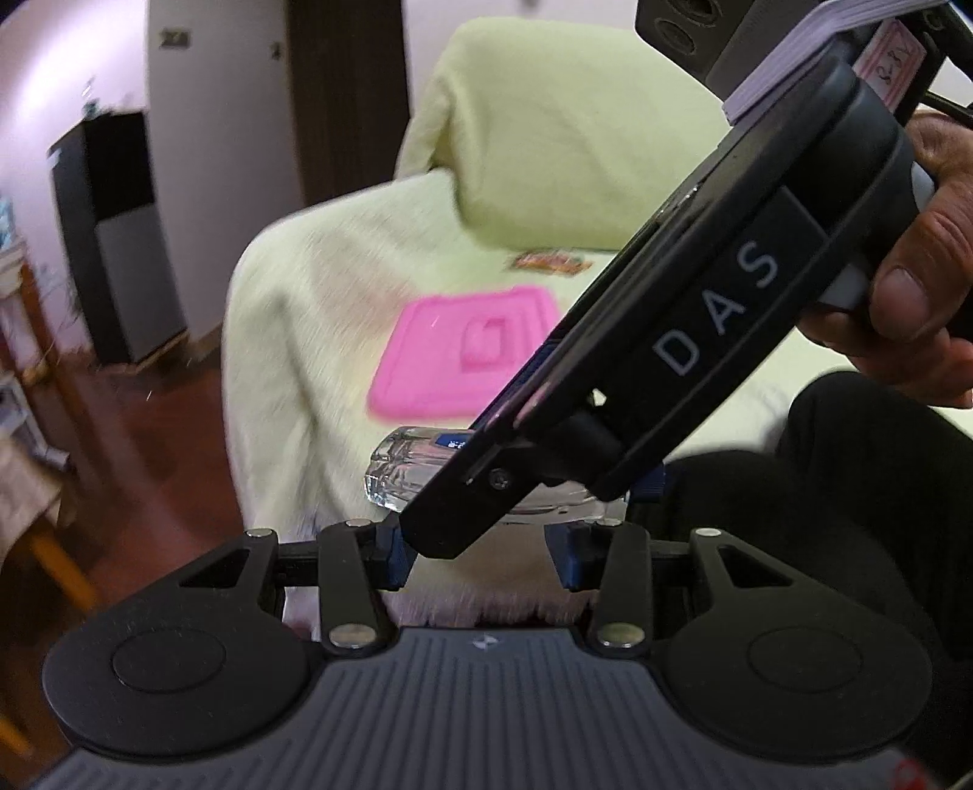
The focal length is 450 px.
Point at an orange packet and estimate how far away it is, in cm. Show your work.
Location: (549, 262)
Edge pixels: (513, 260), (591, 266)
Size in the image = sqrt((591 - 513)^2 + (266 - 260)^2) = 78 px
Physical size: about 12.4 cm
Distance from the camera = focal length * physical size / size in the image = 450 * 12.4 / 78 = 71.5 cm
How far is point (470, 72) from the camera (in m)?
0.668
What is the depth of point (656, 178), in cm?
68.8
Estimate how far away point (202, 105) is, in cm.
128.1
